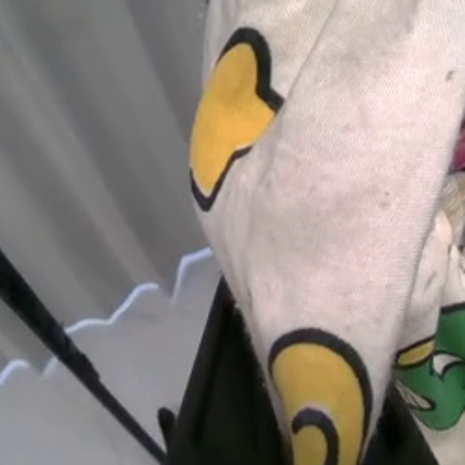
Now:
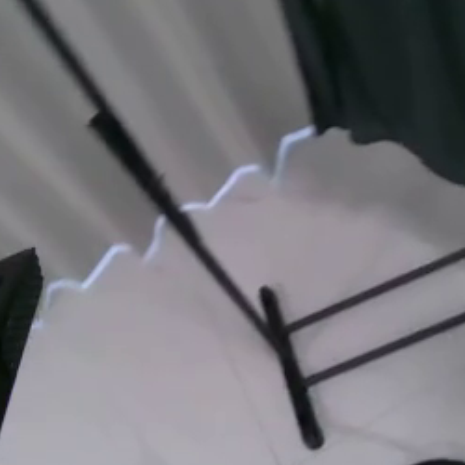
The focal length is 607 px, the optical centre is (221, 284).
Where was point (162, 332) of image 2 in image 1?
[58, 452]
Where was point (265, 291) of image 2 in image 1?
[163, 412]
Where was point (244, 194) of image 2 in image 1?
[143, 311]
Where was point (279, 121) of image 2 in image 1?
[177, 243]
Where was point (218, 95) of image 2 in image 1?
[119, 221]
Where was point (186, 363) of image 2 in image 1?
out of view
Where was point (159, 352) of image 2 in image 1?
out of view
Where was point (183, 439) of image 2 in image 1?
out of view
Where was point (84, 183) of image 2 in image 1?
out of view
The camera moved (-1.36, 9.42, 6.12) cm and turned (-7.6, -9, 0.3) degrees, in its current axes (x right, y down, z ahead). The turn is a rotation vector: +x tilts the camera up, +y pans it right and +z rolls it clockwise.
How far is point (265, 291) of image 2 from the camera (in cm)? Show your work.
In image 1: (163, 412)
Lens distortion: small
Corrected for the turn = (163, 412) rotated by (7.6, 9, -0.3) degrees = (259, 329)
Disparity in y = 329 - 291 = 38 px
Pixels from centre = 329 - 284 = 45 px
Depth = (focal length · move down - pixels from centre · move ahead) / disparity = (607 · 9.42 - 45 · 6.12) / 38 = (5717.94 - 275.4) / 38 = 5442.54 / 38 = 143.2 cm
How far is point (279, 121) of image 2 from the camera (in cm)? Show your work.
In image 1: (177, 243)
Lens distortion: small
Corrected for the turn = (177, 243) rotated by (7.6, 9, -0.3) degrees = (272, 161)
Disparity in y = 161 - 121 = 40 px
Pixels from centre = 161 - 284 = -123 px
Depth = (focal length · move down - pixels from centre · move ahead) / disparity = (607 · 9.42 - (-123) · 6.12) / 40 = (5717.94 - (-752.76)) / 40 = 6470.7 / 40 = 161.8 cm
